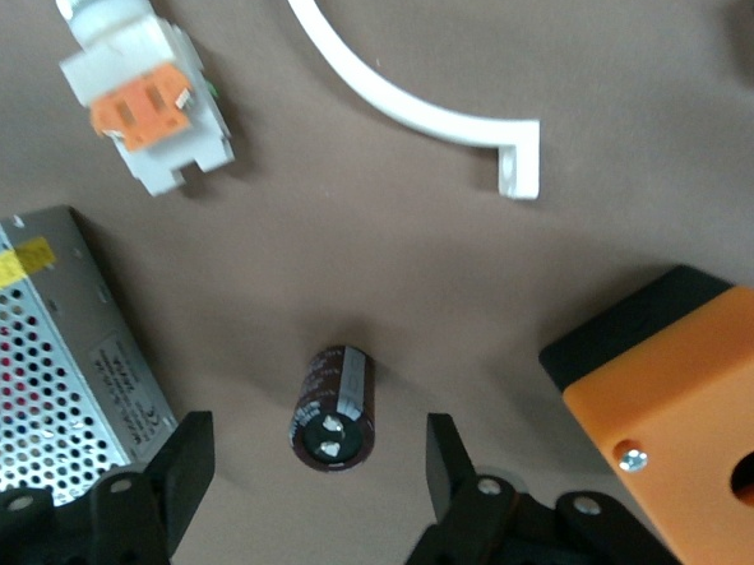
Is the white curved bracket to the right of the tool center point of the end effector? Yes
Which vertical direction in image space increases the gripper's clearance from the white curved bracket? down
If the robot picked up the white curved bracket, which horizontal direction would it need to carry it to reach the capacitor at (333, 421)? left
vertically in the picture, does the white curved bracket go down or up to reach the capacitor? down
